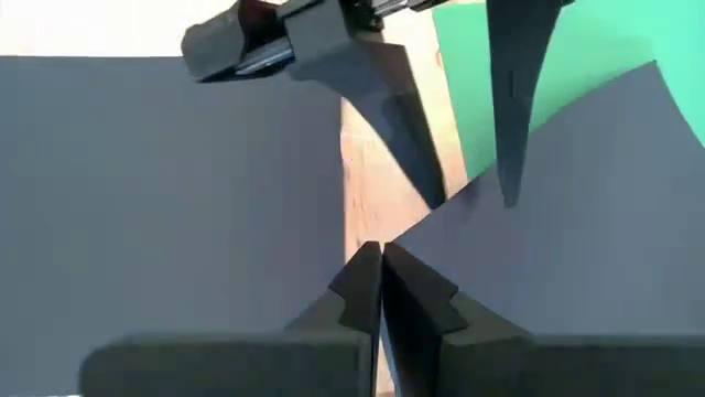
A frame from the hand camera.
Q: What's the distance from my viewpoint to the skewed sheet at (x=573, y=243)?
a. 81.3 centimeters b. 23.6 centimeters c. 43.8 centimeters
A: b
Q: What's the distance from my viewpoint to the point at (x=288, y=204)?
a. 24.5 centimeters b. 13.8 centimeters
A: a
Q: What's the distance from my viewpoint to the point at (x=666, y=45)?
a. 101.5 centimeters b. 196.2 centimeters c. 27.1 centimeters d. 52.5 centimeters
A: c
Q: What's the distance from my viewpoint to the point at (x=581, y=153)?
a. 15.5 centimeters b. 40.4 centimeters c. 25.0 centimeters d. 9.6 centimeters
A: c
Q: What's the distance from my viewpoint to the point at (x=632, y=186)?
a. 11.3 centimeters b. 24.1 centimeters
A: b
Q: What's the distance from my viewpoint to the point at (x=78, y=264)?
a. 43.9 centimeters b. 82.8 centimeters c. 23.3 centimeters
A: c
